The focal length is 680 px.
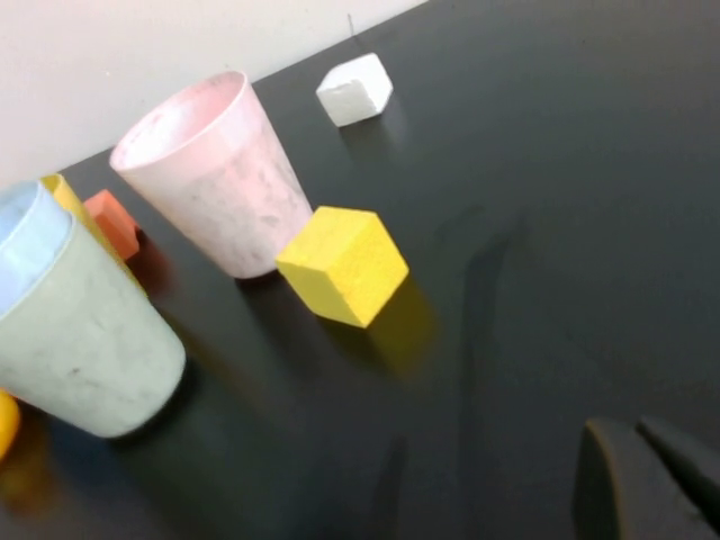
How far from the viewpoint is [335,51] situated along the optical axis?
0.573 metres

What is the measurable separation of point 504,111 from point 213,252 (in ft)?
0.569

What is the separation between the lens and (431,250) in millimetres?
312

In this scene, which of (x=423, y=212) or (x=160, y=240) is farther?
(x=160, y=240)

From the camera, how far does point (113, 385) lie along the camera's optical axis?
29.4 cm

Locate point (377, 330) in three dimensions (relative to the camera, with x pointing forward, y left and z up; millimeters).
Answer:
(289, -11, -22)

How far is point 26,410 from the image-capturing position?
37.4cm

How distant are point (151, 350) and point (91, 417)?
40mm

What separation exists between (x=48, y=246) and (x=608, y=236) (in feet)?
0.706

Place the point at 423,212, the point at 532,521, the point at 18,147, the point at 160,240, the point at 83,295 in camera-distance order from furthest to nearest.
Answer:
the point at 18,147
the point at 160,240
the point at 423,212
the point at 83,295
the point at 532,521

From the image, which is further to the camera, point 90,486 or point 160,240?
point 160,240

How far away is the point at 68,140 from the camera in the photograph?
66.7 centimetres

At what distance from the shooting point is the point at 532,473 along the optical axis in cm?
21.0

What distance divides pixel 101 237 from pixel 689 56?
1.044 feet

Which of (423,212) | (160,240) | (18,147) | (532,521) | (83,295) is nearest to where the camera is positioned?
(532,521)

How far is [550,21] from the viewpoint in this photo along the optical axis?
0.421 m

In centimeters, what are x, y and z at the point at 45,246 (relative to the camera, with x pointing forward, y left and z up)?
(25.9, 11.6, 1.2)

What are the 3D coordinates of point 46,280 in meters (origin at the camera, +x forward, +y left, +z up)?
(0.259, 0.115, -0.001)

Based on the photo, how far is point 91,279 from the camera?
274 mm

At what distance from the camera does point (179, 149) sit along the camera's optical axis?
0.995 ft

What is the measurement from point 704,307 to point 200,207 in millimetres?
217

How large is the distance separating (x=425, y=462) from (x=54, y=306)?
0.498 ft

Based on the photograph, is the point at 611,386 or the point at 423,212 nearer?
the point at 611,386
